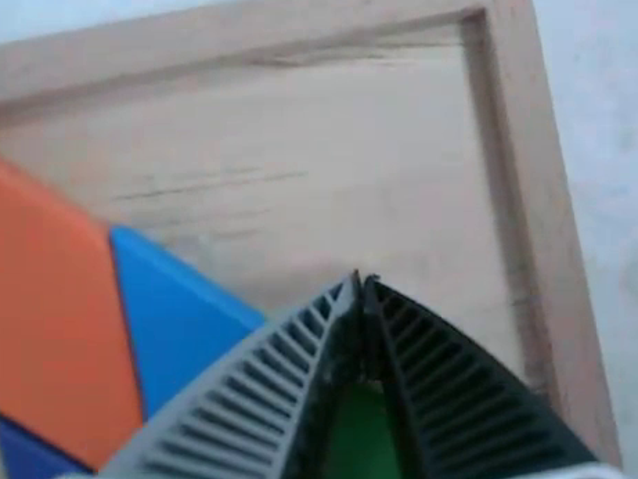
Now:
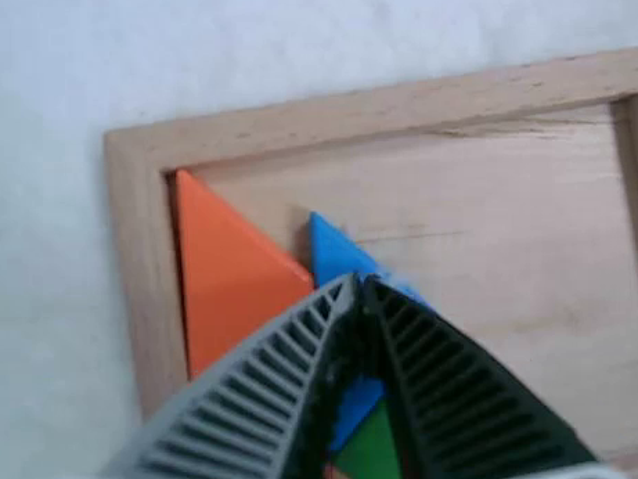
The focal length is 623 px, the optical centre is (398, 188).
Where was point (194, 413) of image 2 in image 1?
on the gripper
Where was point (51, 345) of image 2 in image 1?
out of view
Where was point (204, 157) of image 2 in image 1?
out of view
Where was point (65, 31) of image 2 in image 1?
out of view
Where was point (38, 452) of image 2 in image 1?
out of view
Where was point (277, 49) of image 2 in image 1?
out of view
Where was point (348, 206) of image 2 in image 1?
[158, 153]
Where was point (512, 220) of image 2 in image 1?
[350, 160]
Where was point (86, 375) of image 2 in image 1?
out of view
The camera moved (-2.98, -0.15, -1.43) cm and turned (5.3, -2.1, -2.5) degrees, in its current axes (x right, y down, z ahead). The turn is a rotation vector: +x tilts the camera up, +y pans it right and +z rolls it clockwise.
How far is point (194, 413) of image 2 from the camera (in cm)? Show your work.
In image 1: it moves with the camera, so can't triangulate
Depth ≈ 8.7 cm
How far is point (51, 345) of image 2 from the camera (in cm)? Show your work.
In image 1: out of view, so can't triangulate
Depth ≈ 12.6 cm
